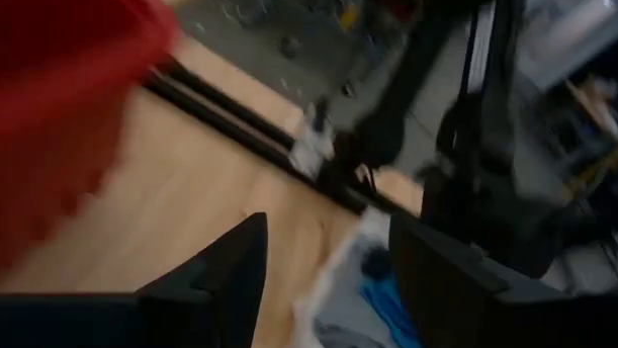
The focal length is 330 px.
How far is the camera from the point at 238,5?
2651 mm

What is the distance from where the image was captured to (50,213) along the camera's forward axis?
0.272 m

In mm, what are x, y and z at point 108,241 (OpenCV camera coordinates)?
(-224, 75, 361)

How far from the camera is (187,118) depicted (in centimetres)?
52.4

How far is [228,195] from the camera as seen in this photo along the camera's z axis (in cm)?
47.8

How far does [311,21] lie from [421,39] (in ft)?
9.768

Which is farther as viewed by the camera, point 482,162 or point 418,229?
point 482,162

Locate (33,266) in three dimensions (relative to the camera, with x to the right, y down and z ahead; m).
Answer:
(-0.269, 0.090, 0.314)

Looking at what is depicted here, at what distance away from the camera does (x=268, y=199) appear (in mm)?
513

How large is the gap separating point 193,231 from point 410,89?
0.356 meters

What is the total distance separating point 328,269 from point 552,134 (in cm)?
463.2

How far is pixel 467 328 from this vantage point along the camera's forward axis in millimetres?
66

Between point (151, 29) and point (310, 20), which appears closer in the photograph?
point (151, 29)

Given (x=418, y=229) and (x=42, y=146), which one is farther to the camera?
(x=42, y=146)

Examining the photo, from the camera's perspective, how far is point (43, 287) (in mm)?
308

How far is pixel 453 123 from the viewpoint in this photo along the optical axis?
0.360 metres

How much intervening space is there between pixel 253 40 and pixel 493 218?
96.80 inches
